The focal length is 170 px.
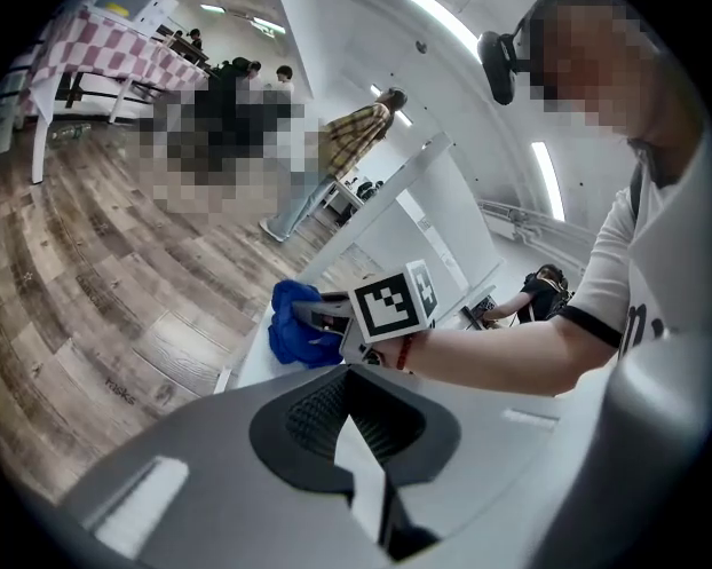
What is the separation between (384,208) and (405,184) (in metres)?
0.052

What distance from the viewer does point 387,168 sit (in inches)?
164.74

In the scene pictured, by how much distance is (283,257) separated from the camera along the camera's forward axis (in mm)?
1282

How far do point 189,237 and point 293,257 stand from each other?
0.819m

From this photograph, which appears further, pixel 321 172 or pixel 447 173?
pixel 321 172

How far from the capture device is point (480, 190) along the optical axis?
3.693 meters

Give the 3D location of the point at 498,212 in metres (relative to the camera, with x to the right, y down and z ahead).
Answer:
(3.192, -1.571, 3.067)

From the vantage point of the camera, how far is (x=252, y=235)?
1136mm

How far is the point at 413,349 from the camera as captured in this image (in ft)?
0.628

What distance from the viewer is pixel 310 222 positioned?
8.215 feet

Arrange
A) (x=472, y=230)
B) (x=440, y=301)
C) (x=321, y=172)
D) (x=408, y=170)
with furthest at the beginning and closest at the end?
(x=321, y=172) > (x=440, y=301) > (x=472, y=230) > (x=408, y=170)

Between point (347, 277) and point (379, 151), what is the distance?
13.186ft

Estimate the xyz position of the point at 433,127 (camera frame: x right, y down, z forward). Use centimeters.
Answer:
(188.8, -369.7, 303.1)

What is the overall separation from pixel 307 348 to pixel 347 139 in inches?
53.58

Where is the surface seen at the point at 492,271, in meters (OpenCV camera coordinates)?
(0.346, -0.029, 0.375)

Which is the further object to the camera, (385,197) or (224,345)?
(224,345)

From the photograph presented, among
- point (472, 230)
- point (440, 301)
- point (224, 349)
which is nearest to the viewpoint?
point (472, 230)

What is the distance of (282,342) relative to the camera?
0.766ft

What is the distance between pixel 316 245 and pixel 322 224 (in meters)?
1.071

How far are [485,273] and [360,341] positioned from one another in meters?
0.387

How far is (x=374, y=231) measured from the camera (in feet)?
0.915

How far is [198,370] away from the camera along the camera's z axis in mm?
405

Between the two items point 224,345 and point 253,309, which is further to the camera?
point 253,309
